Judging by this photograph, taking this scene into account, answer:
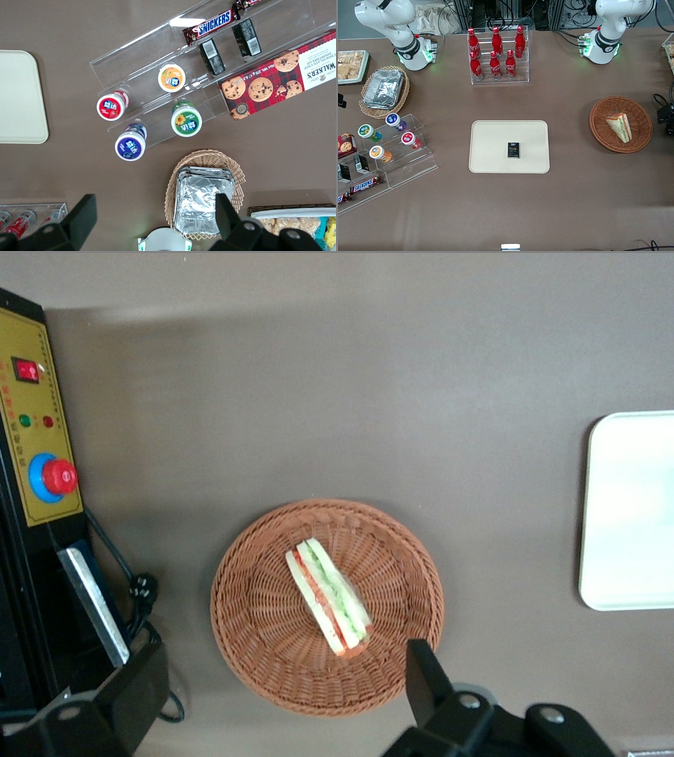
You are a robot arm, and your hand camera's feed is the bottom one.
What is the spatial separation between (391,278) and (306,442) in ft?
0.736

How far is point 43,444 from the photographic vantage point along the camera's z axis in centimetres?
47.3

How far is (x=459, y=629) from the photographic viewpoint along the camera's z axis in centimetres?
57.7

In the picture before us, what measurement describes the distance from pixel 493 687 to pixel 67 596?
584 mm

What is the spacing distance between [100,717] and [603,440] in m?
0.600

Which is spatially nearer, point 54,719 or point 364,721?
point 54,719

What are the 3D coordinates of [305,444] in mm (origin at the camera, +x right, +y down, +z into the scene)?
(-45, -86, 530)

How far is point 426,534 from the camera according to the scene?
551mm

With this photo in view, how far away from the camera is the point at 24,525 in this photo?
0.432 m

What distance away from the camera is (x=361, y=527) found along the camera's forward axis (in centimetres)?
53.2

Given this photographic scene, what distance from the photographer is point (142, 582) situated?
54.2cm

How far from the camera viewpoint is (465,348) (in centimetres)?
50.6

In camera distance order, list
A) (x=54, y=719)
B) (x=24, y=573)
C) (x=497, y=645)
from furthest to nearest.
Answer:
(x=497, y=645) → (x=24, y=573) → (x=54, y=719)

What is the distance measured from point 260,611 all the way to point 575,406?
1.626ft

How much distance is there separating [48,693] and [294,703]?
28.6cm

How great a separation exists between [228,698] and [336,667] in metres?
0.170

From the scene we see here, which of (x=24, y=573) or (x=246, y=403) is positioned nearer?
(x=24, y=573)

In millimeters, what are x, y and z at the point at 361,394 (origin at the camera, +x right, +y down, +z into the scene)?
(26, -148, 518)

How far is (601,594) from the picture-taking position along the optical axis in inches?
22.16

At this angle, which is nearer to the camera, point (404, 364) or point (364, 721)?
point (404, 364)

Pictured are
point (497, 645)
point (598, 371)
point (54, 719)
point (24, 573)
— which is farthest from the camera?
point (497, 645)

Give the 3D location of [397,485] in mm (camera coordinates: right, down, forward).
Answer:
(76, -33, 539)

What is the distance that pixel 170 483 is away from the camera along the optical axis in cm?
54.1
